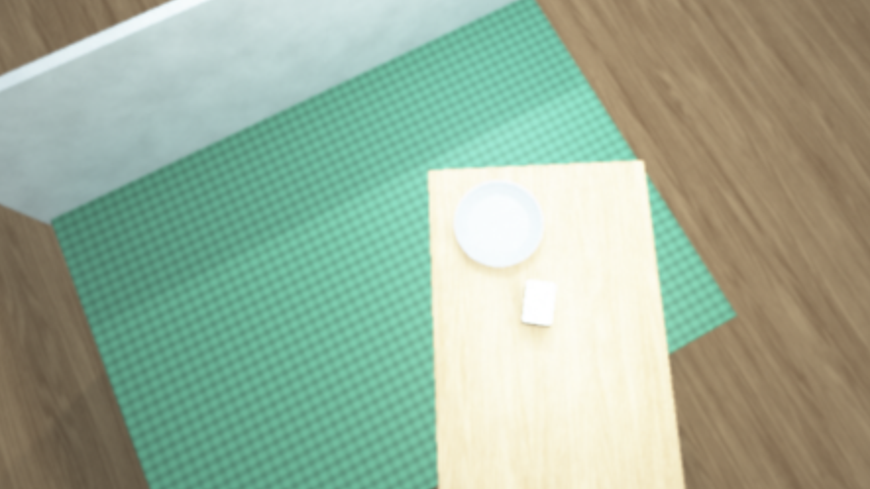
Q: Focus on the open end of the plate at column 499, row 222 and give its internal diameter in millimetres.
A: ~151 millimeters
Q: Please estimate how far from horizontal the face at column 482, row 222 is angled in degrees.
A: ~0°
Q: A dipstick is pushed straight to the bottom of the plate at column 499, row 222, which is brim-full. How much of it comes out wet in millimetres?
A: ~15 millimeters
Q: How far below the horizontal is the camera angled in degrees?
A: ~76°
